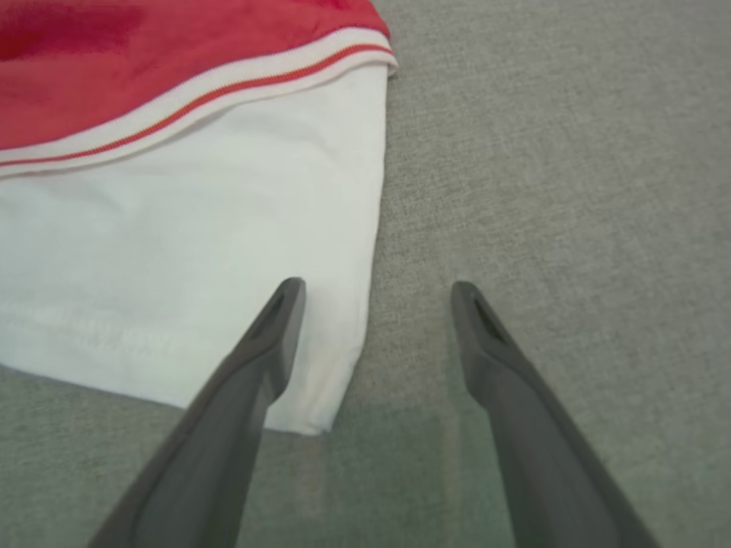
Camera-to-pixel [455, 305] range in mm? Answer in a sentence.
The camera is separated from pixel [455, 305] by 99 mm.

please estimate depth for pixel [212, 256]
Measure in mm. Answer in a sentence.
The range from the camera to pixel [212, 256] is 117 mm.

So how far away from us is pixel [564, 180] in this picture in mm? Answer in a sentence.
The camera is separated from pixel [564, 180] by 119 mm.

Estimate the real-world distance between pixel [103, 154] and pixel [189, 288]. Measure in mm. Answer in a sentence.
The vector from pixel [103, 154] to pixel [189, 288] has a length of 57 mm.

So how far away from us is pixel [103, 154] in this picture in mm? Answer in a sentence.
The distance between the lens and pixel [103, 154] is 125 mm.

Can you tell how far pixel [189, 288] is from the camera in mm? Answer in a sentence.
The estimated depth of pixel [189, 288] from the camera is 114 mm.

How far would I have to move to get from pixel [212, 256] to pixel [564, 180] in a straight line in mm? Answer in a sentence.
As the crow flies, pixel [212, 256] to pixel [564, 180] is 116 mm.

